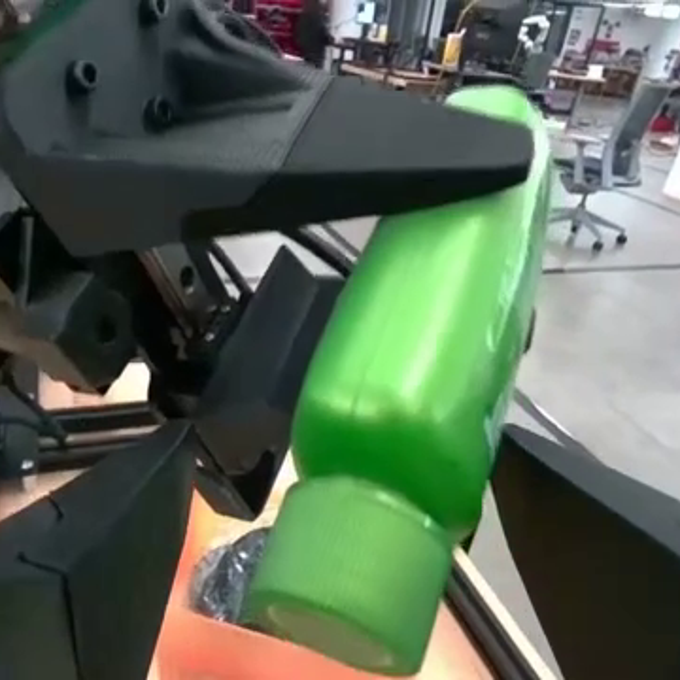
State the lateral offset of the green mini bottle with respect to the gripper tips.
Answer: In the left-right direction, the green mini bottle is displaced from the claw by 0.6 cm to the right.
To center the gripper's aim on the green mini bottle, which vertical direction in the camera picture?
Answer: In the camera picture, the vertical way to aim at the green mini bottle is up.
